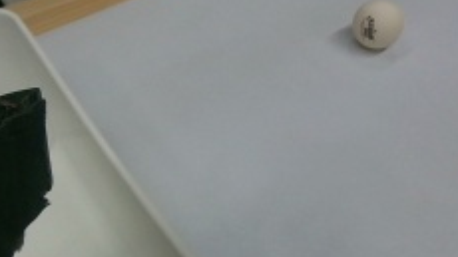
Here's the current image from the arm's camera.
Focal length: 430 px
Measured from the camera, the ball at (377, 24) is 33.9 centimetres away.
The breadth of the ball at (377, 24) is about 4.0 centimetres.
